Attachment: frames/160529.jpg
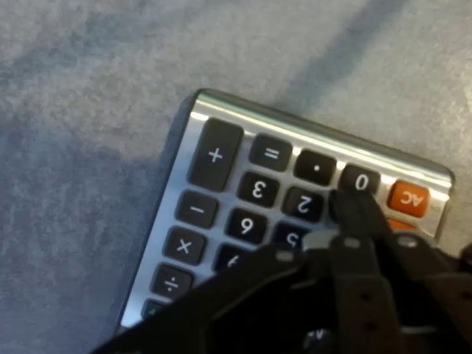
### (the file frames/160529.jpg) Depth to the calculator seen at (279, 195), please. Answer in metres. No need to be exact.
0.18 metres.

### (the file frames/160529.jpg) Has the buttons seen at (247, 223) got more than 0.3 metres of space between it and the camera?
No.

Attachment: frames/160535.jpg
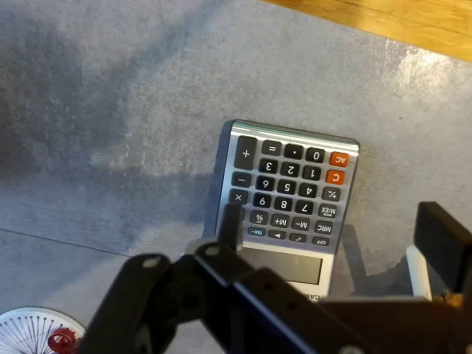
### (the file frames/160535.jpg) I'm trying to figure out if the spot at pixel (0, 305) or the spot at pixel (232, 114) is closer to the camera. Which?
The spot at pixel (232, 114).

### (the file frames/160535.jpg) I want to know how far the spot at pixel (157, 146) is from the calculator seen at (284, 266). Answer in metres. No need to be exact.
0.14 metres.

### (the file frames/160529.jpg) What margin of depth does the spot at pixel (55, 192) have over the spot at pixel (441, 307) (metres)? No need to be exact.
0.10 metres.

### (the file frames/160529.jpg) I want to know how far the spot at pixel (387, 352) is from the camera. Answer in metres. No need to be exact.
0.08 metres.

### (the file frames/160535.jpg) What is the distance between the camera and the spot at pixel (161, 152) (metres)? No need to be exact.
0.29 metres.

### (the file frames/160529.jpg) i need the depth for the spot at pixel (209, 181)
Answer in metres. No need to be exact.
0.18 metres.

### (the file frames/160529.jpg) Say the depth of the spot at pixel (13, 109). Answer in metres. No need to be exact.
0.19 metres.

